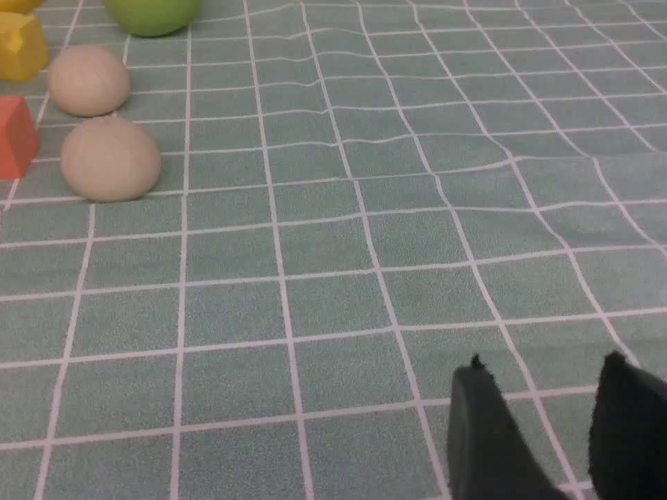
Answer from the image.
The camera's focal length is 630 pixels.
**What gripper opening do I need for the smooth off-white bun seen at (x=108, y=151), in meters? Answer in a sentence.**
The smooth off-white bun seen at (x=108, y=151) is roughly 0.053 m across.

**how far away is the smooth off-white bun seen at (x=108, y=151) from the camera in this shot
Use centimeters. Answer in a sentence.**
The smooth off-white bun seen at (x=108, y=151) is at a depth of 33.4 cm.

